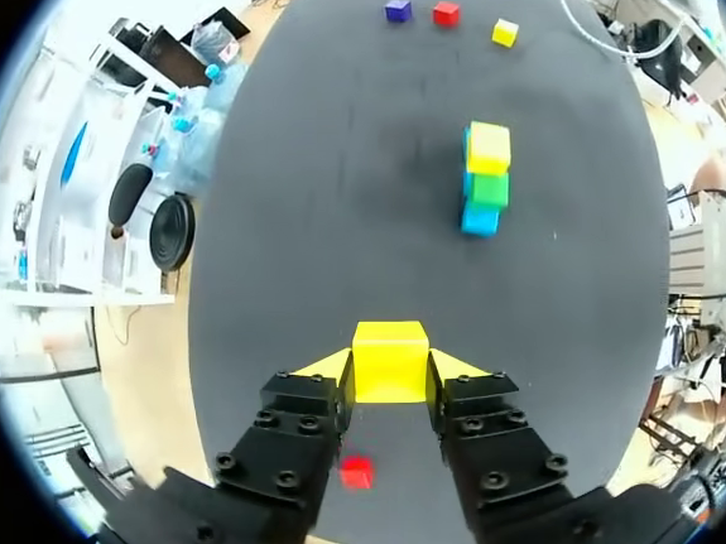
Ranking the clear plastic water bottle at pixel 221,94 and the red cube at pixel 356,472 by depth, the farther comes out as the clear plastic water bottle.
